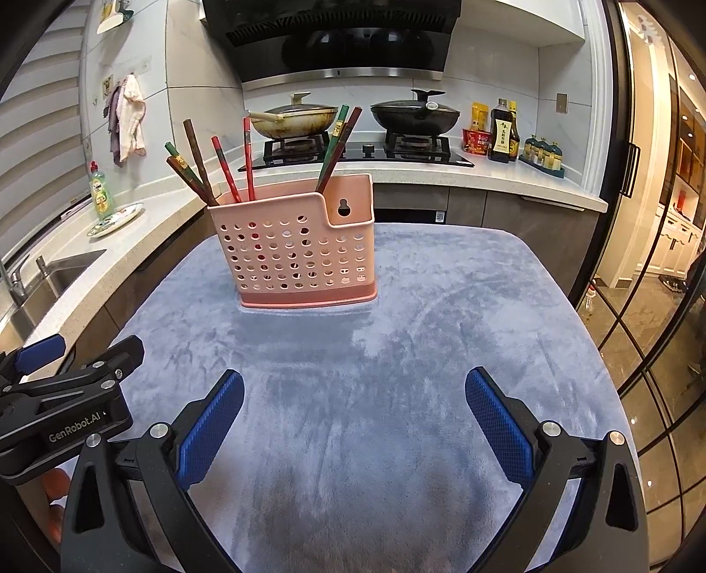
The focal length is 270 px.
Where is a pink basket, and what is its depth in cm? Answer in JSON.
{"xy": [295, 249], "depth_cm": 29.5}
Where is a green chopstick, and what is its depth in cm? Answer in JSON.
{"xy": [170, 148], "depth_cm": 21.2}
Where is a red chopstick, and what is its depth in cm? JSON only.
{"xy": [214, 140], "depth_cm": 26.8}
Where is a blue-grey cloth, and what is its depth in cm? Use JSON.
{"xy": [356, 458], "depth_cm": 19.4}
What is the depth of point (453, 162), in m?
0.743
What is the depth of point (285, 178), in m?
0.694
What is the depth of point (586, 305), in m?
0.929
